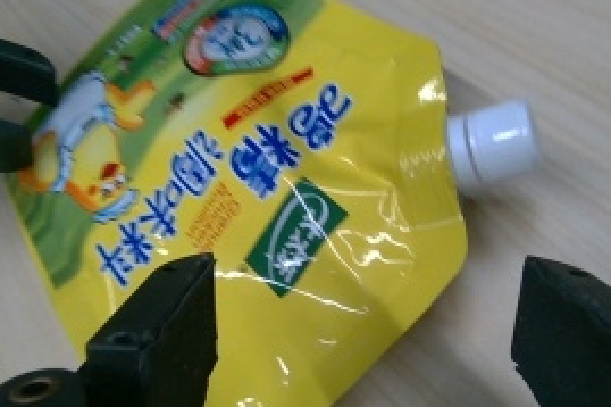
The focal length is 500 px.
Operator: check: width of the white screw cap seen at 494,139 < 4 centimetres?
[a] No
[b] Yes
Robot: b
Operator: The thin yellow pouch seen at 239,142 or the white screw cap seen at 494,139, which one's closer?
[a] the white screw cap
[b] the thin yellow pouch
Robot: a
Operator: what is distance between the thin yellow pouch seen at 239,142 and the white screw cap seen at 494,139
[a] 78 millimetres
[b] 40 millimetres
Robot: a
